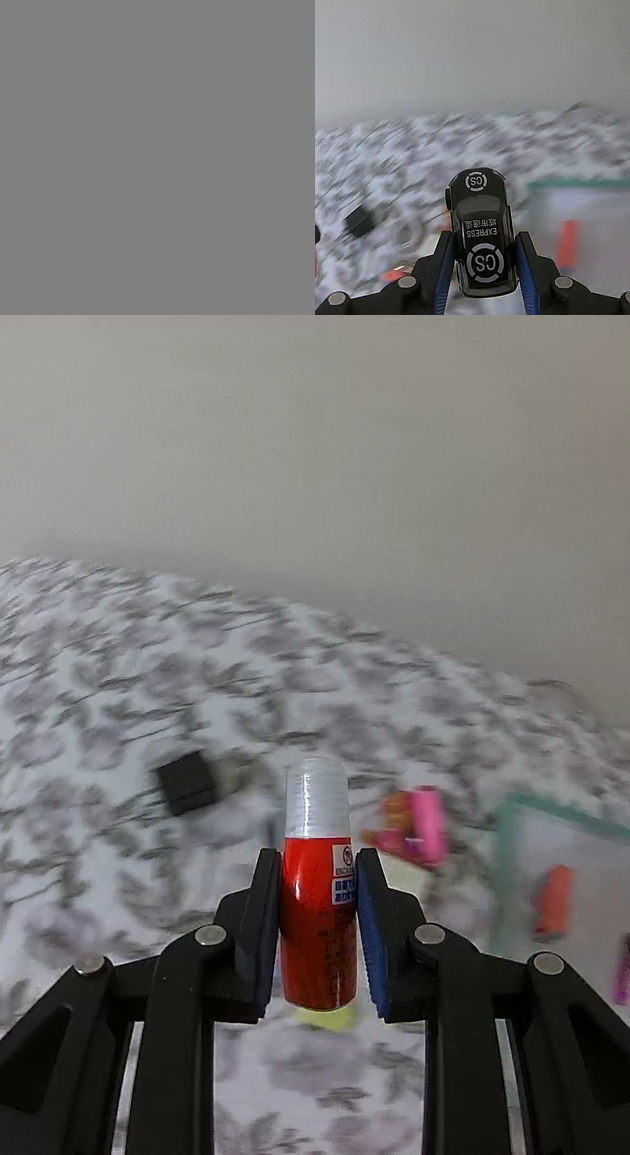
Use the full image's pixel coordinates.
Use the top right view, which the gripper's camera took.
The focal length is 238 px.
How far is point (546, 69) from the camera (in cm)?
46.7
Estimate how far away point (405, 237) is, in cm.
35.4
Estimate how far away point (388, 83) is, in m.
0.553
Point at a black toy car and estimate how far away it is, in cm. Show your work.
Pixel: (480, 231)
Edge pixels: (454, 237), (512, 228)
Span in pixels = √((512 − 454)² + (237 − 228)²) = 59 px
True span ≈ 2.9 cm
Depth = focal length × true span ÷ span in pixels = 238 × 2.9 ÷ 59 = 11.7 cm
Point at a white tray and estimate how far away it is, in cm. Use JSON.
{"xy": [593, 184], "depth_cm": 34.4}
